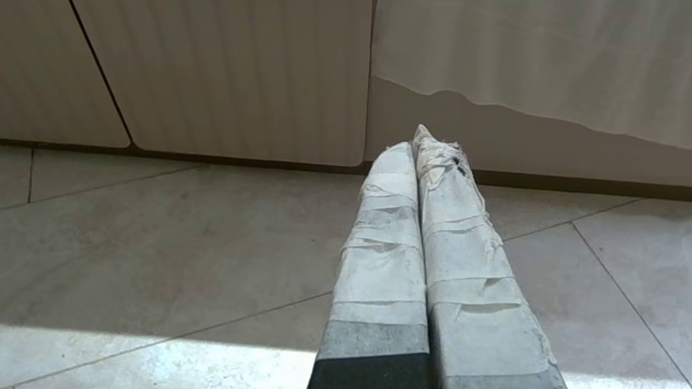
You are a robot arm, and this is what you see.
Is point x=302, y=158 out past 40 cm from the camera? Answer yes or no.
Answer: yes
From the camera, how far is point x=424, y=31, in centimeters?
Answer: 69.8 cm
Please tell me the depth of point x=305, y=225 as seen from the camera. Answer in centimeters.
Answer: 89.9 cm
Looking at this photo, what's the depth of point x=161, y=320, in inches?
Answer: 31.1 in
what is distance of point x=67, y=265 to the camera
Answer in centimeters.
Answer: 85.1 cm
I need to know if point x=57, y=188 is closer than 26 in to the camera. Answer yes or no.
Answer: no
